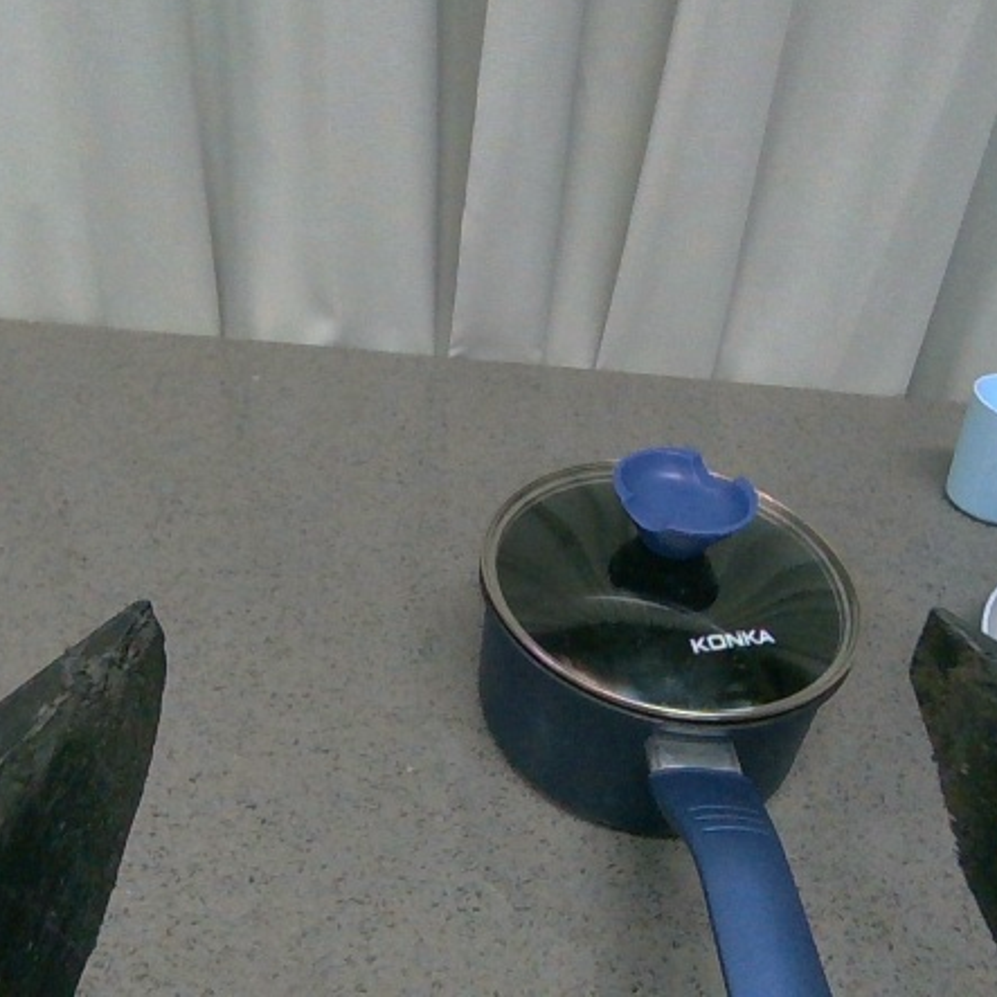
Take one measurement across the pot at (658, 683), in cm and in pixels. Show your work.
True size: about 13.7 cm
Edge pixels: (488, 719), (810, 725)
Apparent size = sqrt((810 - 488)^2 + (725 - 719)^2) = 322 px
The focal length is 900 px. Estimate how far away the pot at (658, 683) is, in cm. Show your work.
Depth = focal length * true size / apparent size = 900 * 13.7 / 322 = 38.3 cm
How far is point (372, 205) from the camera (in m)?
0.684
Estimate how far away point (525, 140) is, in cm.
63.9
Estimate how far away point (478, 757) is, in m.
0.418
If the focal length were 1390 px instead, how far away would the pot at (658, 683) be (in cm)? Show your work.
Depth = focal length * true size / apparent size = 1390 * 13.7 / 322 = 59.1 cm
